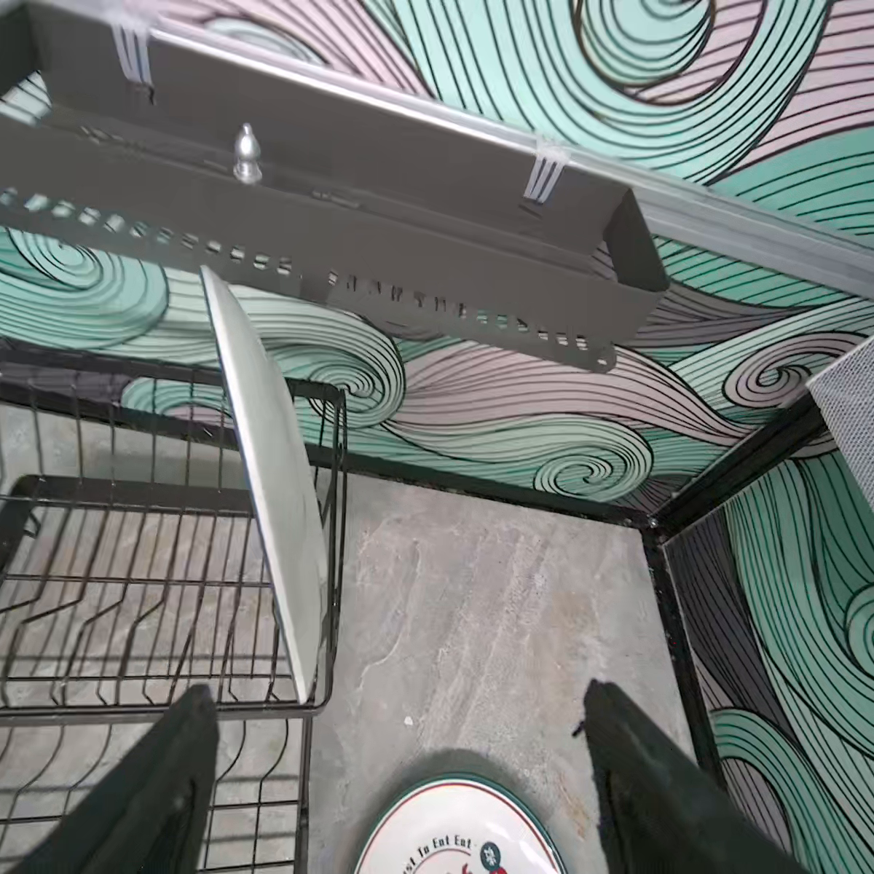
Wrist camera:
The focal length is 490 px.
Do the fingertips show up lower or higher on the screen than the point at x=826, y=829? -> higher
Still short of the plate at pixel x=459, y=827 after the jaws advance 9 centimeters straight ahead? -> yes
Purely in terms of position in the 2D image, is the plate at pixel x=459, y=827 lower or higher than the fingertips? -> lower
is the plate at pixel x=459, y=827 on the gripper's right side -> yes
